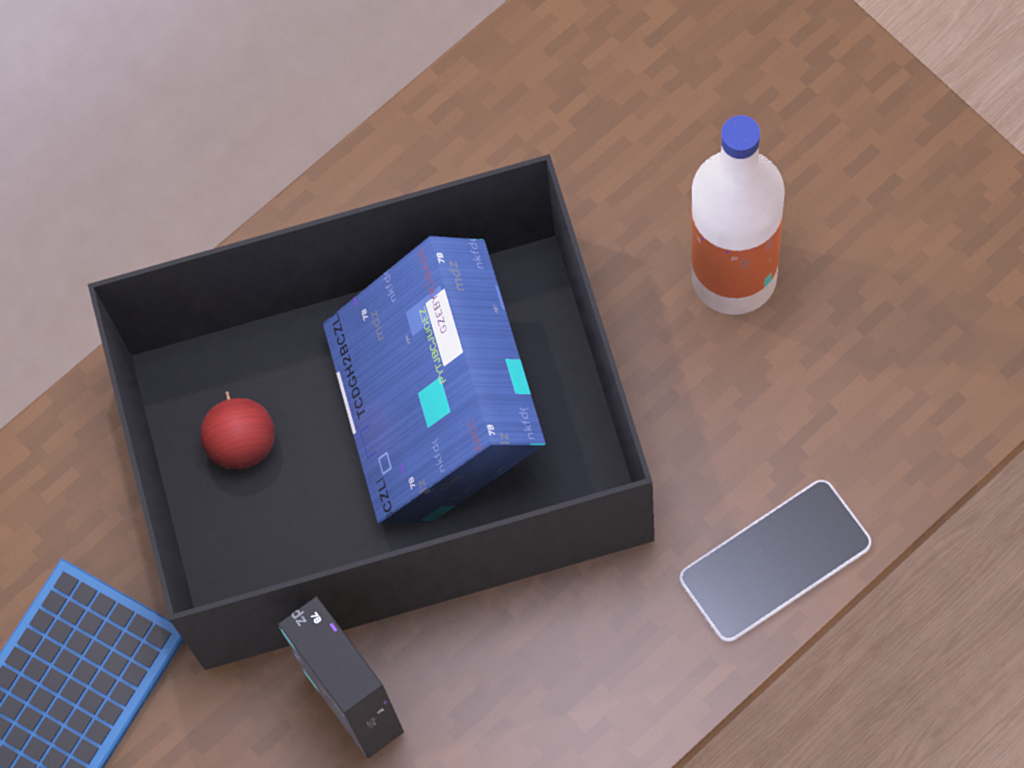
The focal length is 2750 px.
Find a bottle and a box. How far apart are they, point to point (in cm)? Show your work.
Bottle: at (736, 222), depth: about 224.3 cm
Box: at (432, 381), depth: about 228.6 cm
Difference across the image: about 28.0 cm
Depth difference = 228.6 - 224.3 = 4.3 cm
Total distance = sqrt(difference across the image^2 + depth difference^2) = sqrt(28.0^2 + 4.3^2) = 28.3 cm
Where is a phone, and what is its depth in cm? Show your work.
Location: (775, 561)
Edges: (700, 610), (850, 510)
Size in pixels = sqrt((850 - 700)^2 + (610 - 510)^2) = 180 px
Actual size: about 15.6 cm
Distance = focal length * actual size / size in pixels = 2750 * 15.6 / 180 = 238.3 cm
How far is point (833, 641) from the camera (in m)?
3.067
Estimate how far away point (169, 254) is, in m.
3.140
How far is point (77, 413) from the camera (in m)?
2.433
